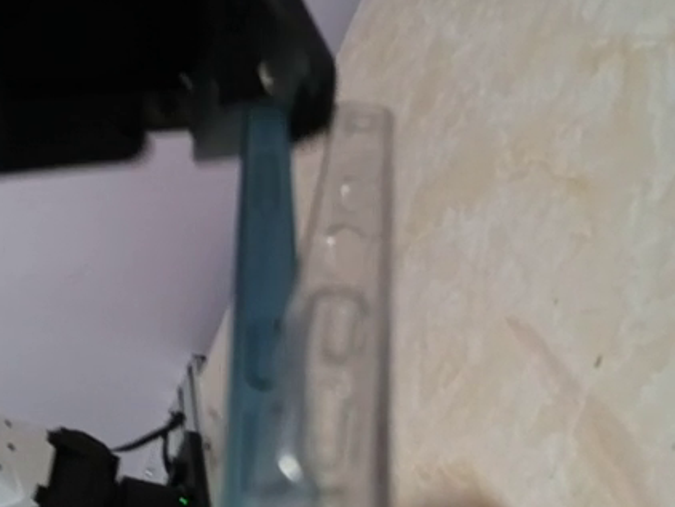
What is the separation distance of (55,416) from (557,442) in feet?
2.232

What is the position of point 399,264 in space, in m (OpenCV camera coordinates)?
(0.034, 0.006, 0.458)

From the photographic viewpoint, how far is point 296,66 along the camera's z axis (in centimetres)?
15.3

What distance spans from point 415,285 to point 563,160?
12.0cm

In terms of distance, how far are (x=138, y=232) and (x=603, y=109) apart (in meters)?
0.536

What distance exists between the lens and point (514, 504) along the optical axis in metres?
0.298

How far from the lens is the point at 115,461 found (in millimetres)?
626

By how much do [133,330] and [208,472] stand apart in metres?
0.206

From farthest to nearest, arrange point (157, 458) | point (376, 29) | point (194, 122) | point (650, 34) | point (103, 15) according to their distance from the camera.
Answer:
point (157, 458) > point (376, 29) > point (650, 34) > point (194, 122) > point (103, 15)

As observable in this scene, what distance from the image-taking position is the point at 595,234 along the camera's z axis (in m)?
0.306

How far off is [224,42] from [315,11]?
22.30 inches

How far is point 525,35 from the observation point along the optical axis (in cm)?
40.4

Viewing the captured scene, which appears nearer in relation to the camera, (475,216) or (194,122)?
(194,122)

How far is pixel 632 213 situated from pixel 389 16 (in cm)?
35.8

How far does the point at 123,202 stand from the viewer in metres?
0.752

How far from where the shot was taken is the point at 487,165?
0.401m

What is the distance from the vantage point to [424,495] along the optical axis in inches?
14.02

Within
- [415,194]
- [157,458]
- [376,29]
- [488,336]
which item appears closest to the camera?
[488,336]

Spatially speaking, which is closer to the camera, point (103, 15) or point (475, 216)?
point (103, 15)

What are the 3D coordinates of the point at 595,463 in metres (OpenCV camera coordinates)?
(0.088, 0.070, 0.267)

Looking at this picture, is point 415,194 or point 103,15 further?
point 415,194

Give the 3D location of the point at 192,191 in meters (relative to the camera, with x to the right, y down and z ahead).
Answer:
(-0.137, -0.059, 0.764)

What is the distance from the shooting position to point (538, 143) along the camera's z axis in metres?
0.364
